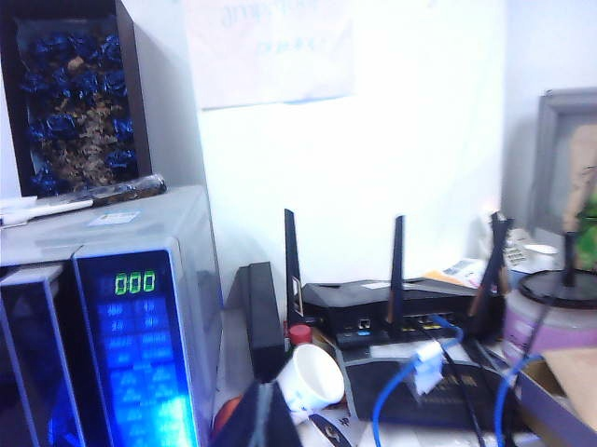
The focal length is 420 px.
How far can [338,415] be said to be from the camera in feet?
1.63

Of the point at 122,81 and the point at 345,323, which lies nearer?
the point at 345,323

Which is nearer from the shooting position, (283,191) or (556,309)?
(556,309)

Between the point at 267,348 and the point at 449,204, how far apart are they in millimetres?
532

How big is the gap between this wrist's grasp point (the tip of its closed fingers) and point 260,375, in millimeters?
476

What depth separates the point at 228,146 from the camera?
0.77 m

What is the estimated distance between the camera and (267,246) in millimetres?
830

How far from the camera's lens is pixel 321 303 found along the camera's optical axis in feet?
1.96

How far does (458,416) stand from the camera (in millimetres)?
480

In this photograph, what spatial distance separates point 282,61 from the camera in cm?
75.2

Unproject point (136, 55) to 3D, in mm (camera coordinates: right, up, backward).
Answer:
(-341, 341, -869)

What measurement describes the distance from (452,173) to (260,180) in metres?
0.39

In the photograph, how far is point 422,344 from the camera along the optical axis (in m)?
0.58

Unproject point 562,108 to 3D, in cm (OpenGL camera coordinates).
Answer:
(56.1, 24.7, -92.3)

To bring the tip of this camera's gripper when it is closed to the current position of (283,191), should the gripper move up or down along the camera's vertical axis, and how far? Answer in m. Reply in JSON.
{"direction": "up", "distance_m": 0.096}

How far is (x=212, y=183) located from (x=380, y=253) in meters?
0.37

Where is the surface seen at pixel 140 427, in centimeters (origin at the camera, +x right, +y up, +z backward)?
(-14.4, -18.2, -37.7)

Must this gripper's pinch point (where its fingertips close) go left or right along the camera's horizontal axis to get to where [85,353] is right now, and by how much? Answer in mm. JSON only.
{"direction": "left", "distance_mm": 172}

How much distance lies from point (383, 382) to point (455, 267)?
41.3 centimetres

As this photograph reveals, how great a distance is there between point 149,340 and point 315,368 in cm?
22.0

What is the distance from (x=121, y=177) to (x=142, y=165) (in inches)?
1.72

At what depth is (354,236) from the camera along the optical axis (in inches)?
33.91

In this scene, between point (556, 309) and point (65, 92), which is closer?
point (556, 309)

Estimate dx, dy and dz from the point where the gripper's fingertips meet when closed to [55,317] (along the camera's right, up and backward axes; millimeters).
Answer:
(-176, -34, -222)

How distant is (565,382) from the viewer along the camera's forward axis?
439 millimetres
